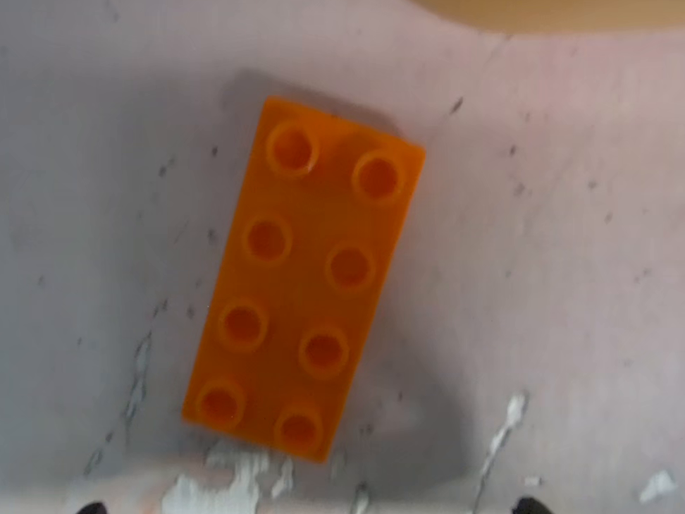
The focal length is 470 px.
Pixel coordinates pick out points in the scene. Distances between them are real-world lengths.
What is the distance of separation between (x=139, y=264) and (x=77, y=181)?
0.068 ft

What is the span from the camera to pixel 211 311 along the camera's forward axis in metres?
0.090

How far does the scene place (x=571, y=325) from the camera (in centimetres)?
10.7

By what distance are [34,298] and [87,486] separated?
43 millimetres

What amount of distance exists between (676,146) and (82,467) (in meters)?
0.146

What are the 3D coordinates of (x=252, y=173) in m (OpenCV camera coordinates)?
(-0.017, -0.014, 0.086)

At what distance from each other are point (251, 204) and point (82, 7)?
52 millimetres

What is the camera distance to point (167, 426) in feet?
0.352

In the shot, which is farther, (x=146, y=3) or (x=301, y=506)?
(x=301, y=506)

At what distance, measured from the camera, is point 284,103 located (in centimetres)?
8.6

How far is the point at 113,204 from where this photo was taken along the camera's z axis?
0.098m

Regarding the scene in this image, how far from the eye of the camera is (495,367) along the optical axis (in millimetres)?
108

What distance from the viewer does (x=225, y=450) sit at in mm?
109

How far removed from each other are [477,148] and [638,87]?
33 mm

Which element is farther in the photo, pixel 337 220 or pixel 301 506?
pixel 301 506

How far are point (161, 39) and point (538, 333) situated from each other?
9.9cm

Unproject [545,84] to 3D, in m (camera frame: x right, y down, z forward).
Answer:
(0.040, -0.032, 0.098)

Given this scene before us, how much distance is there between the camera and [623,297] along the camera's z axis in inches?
4.21

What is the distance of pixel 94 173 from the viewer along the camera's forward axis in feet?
0.318

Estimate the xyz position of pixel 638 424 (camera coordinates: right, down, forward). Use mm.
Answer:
(66, 35, 112)
